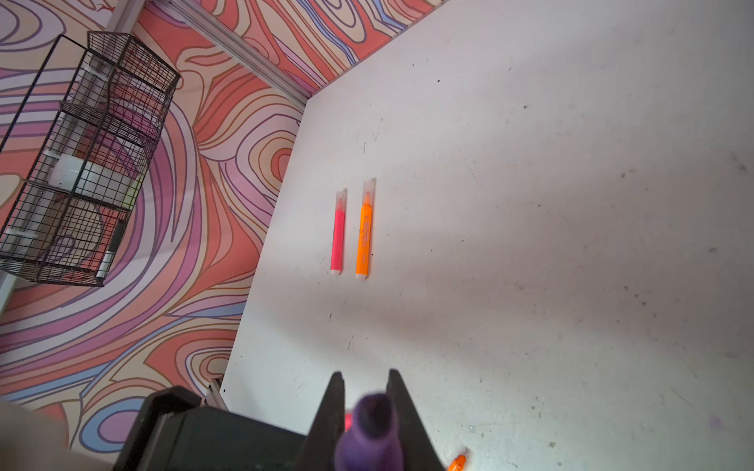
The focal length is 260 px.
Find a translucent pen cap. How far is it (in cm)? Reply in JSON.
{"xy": [367, 198], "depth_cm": 38.7}
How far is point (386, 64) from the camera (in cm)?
47.5
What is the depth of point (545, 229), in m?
0.216
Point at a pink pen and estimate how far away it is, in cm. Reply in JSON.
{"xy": [336, 263], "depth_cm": 39.2}
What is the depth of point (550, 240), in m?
0.211
